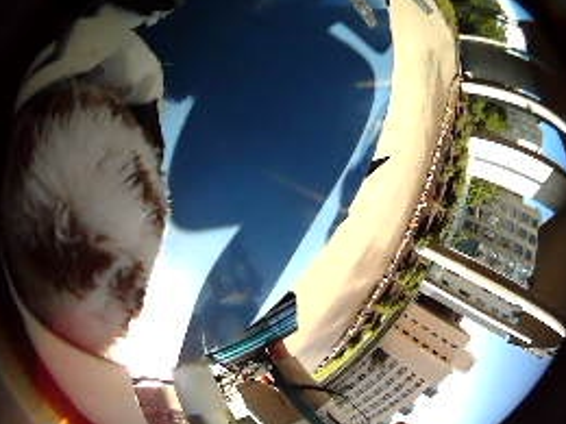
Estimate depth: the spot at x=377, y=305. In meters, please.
The spot at x=377, y=305 sits about 3.637 m away.
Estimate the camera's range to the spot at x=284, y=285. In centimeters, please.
Depth: 21.9 cm.
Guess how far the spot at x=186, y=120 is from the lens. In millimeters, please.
Estimated at 91 mm.
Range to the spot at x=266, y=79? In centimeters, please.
Close to 10.5 cm.
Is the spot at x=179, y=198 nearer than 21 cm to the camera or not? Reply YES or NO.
YES
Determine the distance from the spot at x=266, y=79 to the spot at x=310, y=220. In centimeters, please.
15.3 cm or so.
